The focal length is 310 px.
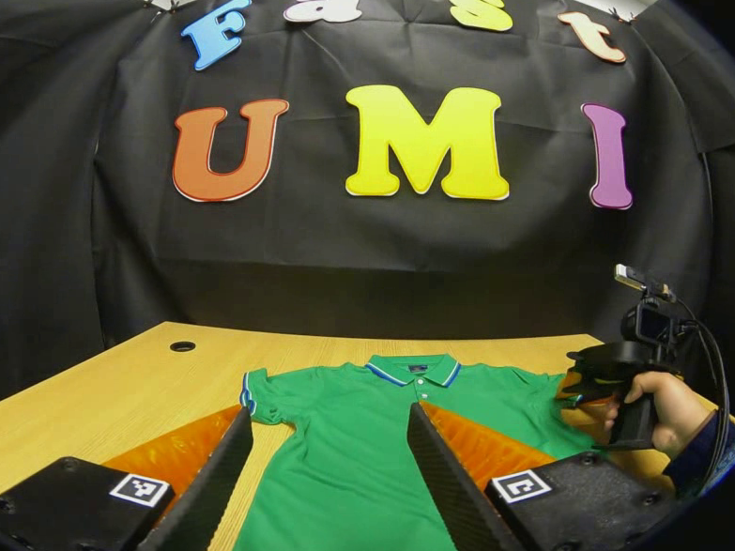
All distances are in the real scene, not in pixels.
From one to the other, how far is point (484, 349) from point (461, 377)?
17.4 cm

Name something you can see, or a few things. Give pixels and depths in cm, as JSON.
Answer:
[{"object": "wooden counter", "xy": [113, 398], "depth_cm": 28.1}, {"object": "green shirt", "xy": [348, 473], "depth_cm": 23.7}]

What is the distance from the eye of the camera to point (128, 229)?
56.3 centimetres

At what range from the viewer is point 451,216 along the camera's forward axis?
1.925 feet

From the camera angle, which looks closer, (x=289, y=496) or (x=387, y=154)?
(x=289, y=496)

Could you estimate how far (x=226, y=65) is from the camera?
53.4 cm

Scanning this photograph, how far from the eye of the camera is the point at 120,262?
579 mm

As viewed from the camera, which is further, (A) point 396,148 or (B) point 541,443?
(A) point 396,148

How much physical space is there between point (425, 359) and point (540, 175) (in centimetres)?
51.8

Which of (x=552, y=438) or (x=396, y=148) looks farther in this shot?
(x=396, y=148)

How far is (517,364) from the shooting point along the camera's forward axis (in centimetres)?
50.2

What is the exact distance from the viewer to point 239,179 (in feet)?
1.923

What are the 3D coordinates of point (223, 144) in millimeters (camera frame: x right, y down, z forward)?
(-322, -346, 572)

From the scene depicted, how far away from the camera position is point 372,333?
2.117 feet

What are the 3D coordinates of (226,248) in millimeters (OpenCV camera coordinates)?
(-306, -68, 602)

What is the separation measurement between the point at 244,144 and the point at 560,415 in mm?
819

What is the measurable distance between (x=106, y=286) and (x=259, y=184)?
1.697 feet

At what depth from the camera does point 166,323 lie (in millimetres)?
625
